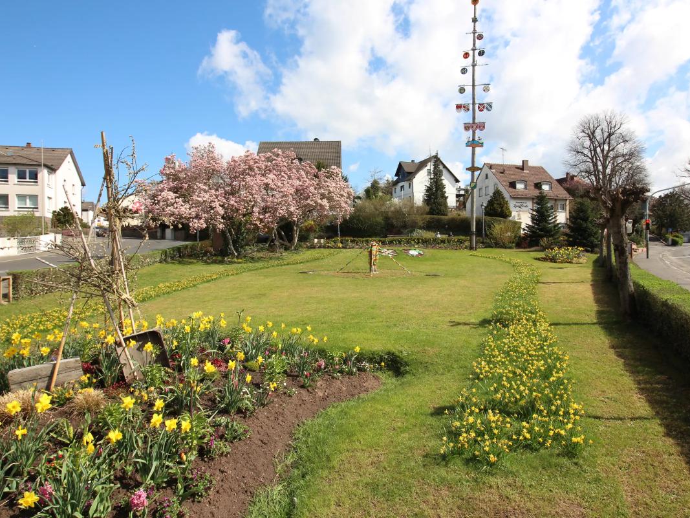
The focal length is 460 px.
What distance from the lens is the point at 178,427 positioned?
13.0 ft

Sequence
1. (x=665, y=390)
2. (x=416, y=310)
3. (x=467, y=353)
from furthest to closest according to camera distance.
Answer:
1. (x=416, y=310)
2. (x=467, y=353)
3. (x=665, y=390)

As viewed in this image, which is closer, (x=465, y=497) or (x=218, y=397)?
(x=465, y=497)

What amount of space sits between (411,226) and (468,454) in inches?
1650

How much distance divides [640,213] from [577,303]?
55.1 m

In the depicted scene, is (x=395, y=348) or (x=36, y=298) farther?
(x=36, y=298)

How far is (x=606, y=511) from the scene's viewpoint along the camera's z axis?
11.7ft

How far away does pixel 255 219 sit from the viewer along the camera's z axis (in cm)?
2965

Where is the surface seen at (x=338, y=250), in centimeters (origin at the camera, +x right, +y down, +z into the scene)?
(-49, -63, 3534)

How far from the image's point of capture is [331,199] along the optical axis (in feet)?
122

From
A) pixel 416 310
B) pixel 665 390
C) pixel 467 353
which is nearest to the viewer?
pixel 665 390

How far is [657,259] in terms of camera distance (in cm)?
3220

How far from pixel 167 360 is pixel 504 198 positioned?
48137 millimetres

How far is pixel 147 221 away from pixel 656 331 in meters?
9.53

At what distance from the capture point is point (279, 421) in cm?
499

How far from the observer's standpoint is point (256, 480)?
4.06m

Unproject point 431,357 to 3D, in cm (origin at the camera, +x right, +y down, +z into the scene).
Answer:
(140, 159, 736)

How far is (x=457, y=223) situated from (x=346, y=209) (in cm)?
1225

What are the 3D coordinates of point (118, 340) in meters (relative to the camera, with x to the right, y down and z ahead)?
(-2.44, 0.88, 4.99)

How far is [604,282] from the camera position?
647 inches

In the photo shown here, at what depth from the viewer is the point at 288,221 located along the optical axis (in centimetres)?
3701

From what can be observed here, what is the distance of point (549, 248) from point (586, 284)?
19.9 metres

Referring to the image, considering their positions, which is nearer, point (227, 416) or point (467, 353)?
point (227, 416)
